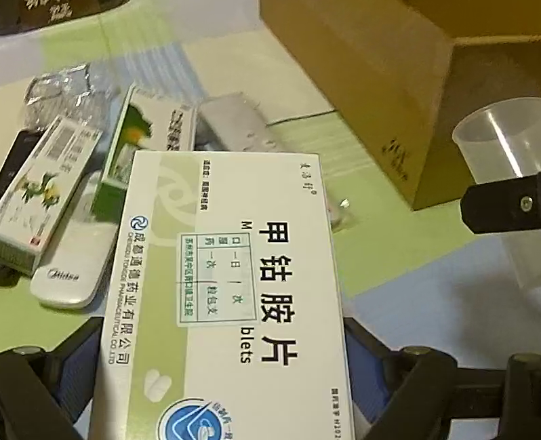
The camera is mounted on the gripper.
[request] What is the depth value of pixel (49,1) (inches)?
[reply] 20.5 in
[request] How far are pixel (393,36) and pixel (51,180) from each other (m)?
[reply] 0.240 m
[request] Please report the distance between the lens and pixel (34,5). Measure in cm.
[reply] 51.6 cm
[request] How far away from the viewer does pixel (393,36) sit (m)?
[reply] 0.305 m
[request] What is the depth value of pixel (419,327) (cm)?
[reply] 27.7 cm
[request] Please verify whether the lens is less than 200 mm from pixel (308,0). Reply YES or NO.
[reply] NO
